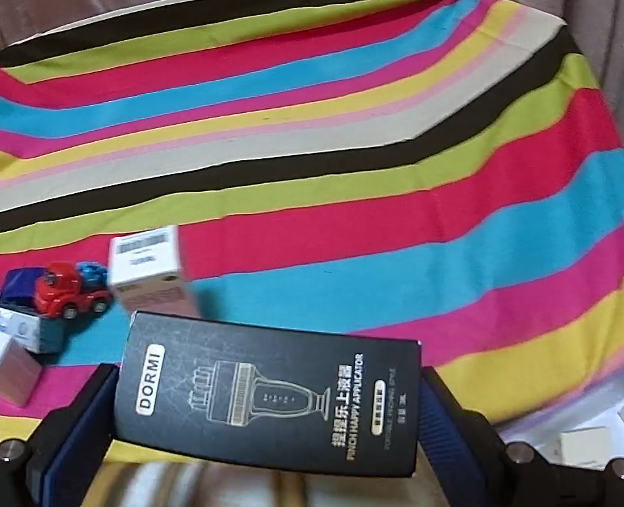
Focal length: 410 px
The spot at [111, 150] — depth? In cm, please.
Looks like 44.1 cm.
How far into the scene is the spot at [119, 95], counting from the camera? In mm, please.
Roughly 536 mm.
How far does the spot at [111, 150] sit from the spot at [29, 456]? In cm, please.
Estimated: 45.8 cm.
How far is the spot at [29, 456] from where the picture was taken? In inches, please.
Depth: 2.3 in.
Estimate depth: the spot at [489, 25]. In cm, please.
Estimated at 43.4 cm.
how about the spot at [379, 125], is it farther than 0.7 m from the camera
no
